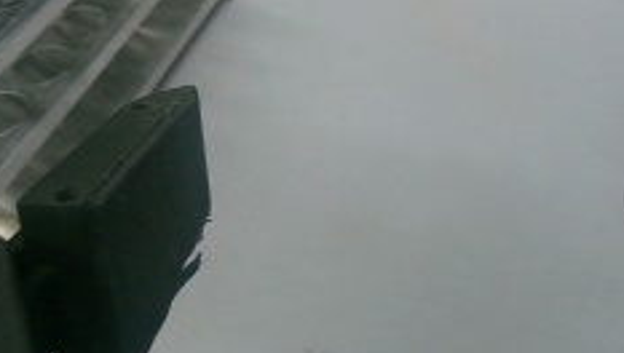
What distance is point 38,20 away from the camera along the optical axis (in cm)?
17.6

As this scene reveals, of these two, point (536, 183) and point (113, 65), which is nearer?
point (536, 183)

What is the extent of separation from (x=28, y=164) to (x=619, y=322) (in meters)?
0.201

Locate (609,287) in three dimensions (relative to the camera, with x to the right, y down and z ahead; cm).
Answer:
(9.9, 3.7, 18.8)

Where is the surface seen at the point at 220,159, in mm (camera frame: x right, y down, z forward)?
(-35, -7, 233)

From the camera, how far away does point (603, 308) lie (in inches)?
7.23

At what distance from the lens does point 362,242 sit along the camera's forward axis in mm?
207

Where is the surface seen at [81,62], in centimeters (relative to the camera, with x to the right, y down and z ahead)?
(-7.8, -3.9, 20.5)

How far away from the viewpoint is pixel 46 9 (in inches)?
7.01

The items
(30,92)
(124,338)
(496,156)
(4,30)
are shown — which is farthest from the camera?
(496,156)

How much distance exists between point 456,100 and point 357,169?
0.057 m

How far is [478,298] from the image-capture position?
191mm

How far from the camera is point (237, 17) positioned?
0.934 ft

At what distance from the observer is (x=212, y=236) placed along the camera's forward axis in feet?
0.695

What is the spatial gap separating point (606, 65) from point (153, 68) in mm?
201

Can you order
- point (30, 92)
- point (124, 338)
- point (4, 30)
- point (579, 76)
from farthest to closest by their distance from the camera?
point (579, 76), point (30, 92), point (4, 30), point (124, 338)

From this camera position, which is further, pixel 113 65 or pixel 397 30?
pixel 397 30

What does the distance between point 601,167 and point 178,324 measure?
16.3cm

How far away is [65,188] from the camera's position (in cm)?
7.2

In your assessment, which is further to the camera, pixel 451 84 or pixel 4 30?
pixel 451 84

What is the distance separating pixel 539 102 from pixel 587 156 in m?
0.033

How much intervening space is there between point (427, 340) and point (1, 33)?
6.05 inches

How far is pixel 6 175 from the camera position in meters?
0.182
